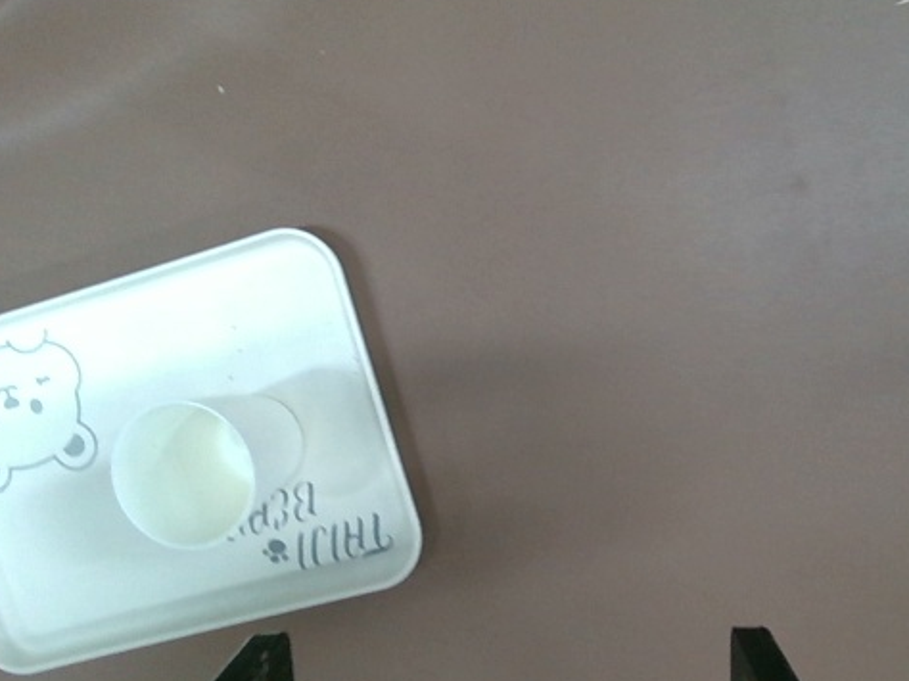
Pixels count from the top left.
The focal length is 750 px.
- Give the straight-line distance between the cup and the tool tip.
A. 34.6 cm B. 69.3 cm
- A
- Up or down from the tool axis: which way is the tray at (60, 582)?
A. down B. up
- A
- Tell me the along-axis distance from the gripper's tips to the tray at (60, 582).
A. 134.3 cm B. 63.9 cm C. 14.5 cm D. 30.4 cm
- D
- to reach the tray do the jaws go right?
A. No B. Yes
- A
